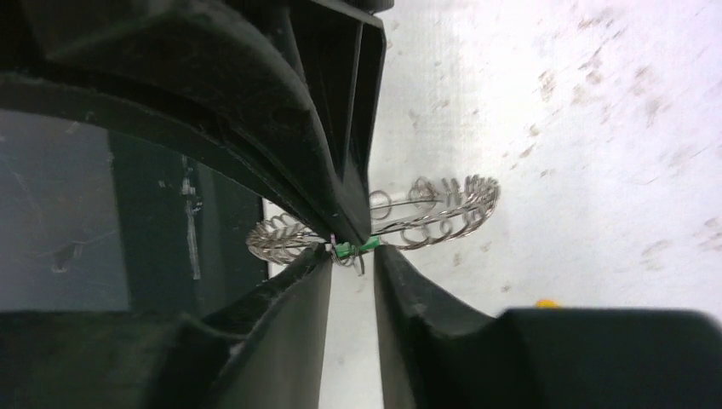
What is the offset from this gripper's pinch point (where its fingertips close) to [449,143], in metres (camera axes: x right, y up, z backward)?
(0.074, 0.065, -0.136)

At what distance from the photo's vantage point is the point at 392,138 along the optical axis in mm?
290

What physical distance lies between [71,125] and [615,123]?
447 millimetres

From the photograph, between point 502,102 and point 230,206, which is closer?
point 502,102

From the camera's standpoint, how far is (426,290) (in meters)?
0.093

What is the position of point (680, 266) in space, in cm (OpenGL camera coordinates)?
(24.2, -4.7, -27.4)

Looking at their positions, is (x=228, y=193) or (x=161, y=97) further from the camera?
(x=228, y=193)

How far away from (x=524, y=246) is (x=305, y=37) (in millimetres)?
246

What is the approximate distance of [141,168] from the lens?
1.053 feet

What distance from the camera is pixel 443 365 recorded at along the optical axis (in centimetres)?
5.0

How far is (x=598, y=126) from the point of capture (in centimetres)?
27.0

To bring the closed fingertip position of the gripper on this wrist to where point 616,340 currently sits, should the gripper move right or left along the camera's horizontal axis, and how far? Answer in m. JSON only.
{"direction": "right", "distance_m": 0.026}

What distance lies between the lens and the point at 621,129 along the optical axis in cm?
26.8

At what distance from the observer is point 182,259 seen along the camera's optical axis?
32.7cm

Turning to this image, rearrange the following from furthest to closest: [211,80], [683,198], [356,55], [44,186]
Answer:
[44,186] > [683,198] > [356,55] > [211,80]

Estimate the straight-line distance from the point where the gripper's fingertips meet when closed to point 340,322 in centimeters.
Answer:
18.5

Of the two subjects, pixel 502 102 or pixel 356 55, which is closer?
pixel 356 55

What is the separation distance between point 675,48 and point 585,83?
6.2 cm

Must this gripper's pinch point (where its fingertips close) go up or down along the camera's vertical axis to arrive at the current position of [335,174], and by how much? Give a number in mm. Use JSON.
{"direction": "up", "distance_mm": 27}

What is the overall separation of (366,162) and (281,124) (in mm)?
62

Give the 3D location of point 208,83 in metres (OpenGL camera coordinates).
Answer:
(-0.026, 0.021, -0.063)

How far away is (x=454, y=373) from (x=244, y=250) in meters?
0.291

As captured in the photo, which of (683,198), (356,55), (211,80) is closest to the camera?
(211,80)

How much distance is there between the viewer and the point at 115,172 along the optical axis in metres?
0.325

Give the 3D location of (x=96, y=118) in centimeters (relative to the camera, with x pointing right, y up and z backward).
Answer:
(-5.3, 1.7, -7.4)

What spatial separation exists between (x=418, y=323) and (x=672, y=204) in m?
0.300

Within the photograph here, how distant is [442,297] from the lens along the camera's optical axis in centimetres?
8.8
